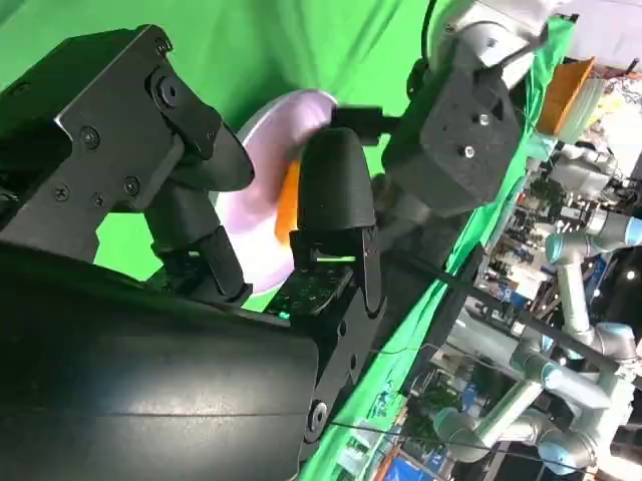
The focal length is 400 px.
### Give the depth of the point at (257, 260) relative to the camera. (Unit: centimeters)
36.8 centimeters.

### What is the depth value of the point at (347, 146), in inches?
4.7 inches.

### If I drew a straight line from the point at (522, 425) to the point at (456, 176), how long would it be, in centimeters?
122.7 centimeters.

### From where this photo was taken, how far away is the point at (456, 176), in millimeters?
194 millimeters.

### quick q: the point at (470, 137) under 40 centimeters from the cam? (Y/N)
Y.

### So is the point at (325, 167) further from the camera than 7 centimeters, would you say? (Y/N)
Y.

